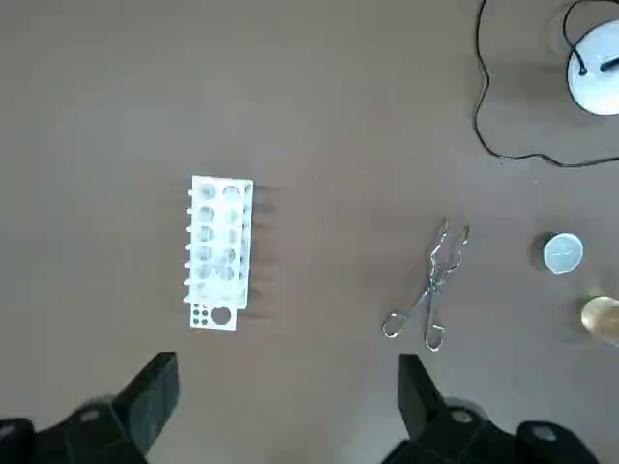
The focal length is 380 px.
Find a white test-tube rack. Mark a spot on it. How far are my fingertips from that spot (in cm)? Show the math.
Where the fingertips would meet: at (291, 359), depth ~ 15.6 cm
White test-tube rack: at (220, 252), depth ~ 54.0 cm
Ahead = object depth - fingertip depth = 54.0 - 15.6 = 38.4 cm
Right of the fingertips ~ -12.3 cm
Down from the fingertips ~ -2.8 cm
Distance = sqrt(ahead**2 + right**2 + down**2) = sqrt(38.4**2 + (-12.3)**2 + (-2.8)**2) = 40.4 cm
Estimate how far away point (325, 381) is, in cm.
68.0
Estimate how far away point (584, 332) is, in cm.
66.8
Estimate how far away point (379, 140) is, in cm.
60.9
